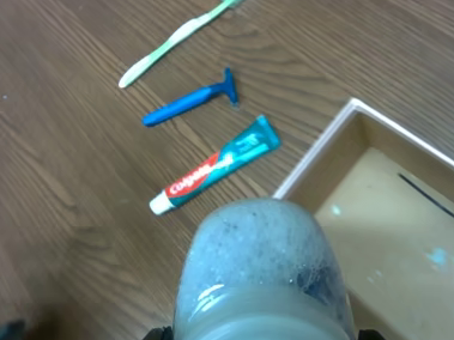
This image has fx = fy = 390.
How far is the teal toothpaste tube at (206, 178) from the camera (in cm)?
40.1
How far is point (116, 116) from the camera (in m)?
0.46
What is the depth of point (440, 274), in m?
0.31
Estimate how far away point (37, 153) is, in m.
0.50
